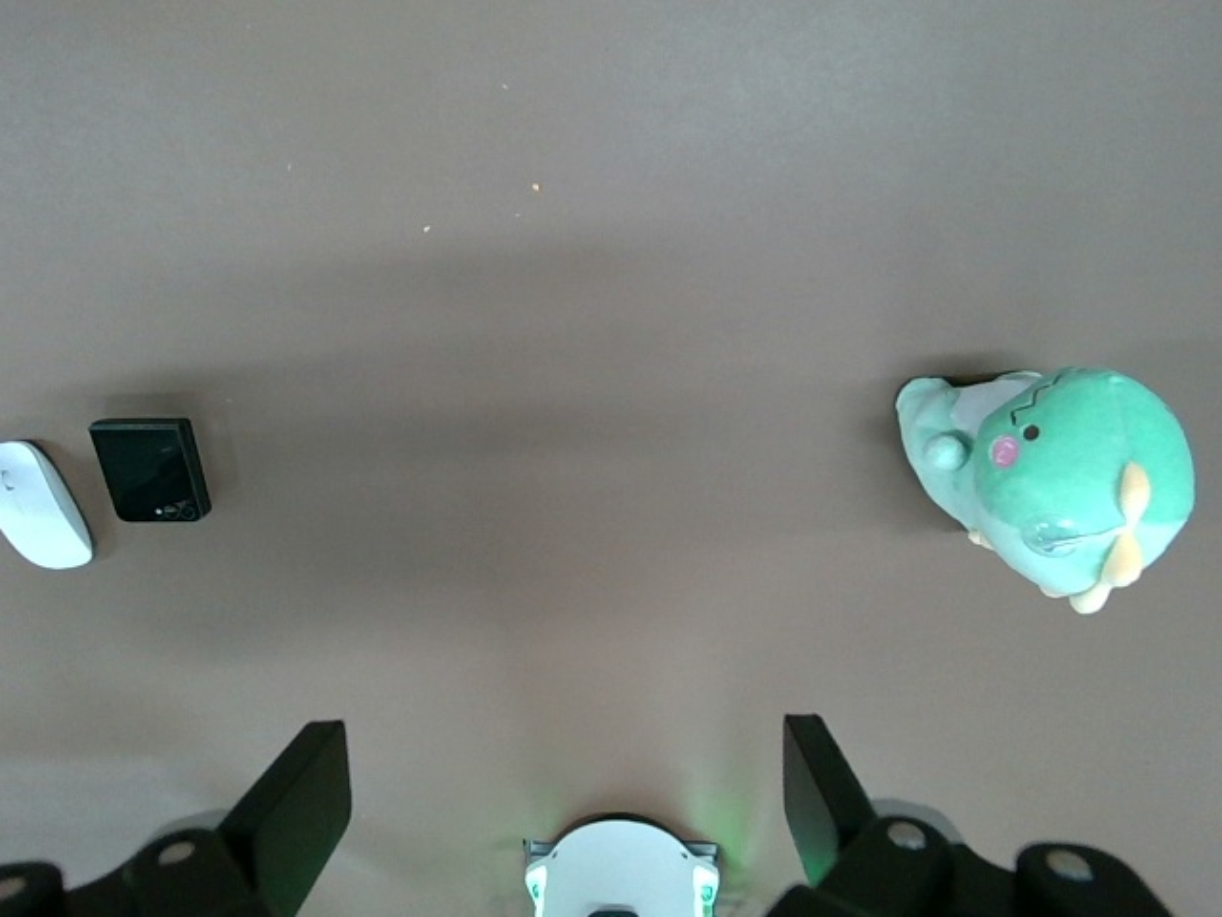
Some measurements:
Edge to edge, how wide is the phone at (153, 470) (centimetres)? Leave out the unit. 7.7
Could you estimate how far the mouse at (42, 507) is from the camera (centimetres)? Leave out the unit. 57.8
